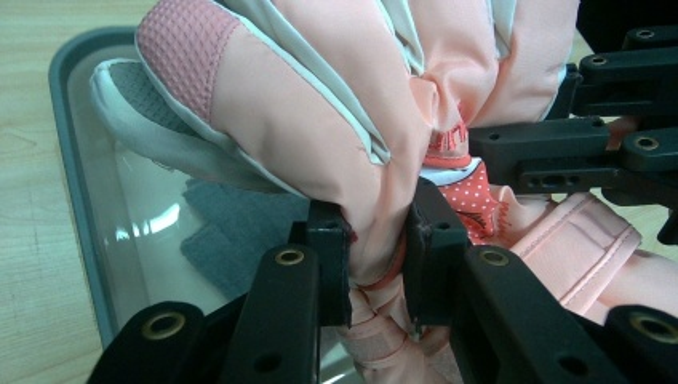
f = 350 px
How much more distant from the viewpoint is the wood-grain counter at <27, 240> than the glove at <336, 104>? Answer in a sentence. The depth gap between the glove at <336, 104> and the farther wood-grain counter at <27, 240> is 0.141 m.
How much more distant from the viewpoint is pixel <103, 204> than pixel <370, 247>? Answer in a sentence. The depth gap between pixel <370, 247> and the farther pixel <103, 204> is 0.144 m.
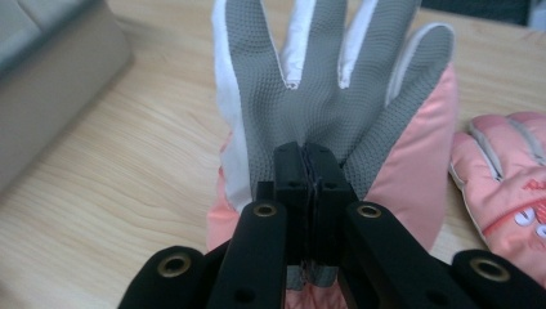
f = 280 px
How much more distant from the viewpoint is pixel <67, 174> than the grey-palmed pink glove at <335, 97>? Answer in a sentence. The depth gap between the grey-palmed pink glove at <335, 97> and the farther pixel <67, 174> is 0.121 m.
How much more distant from the viewpoint is pixel <62, 41> than pixel <381, 142>? Answer in a sentence. The depth gap between pixel <381, 142> and the farther pixel <62, 41> is 0.131 m.
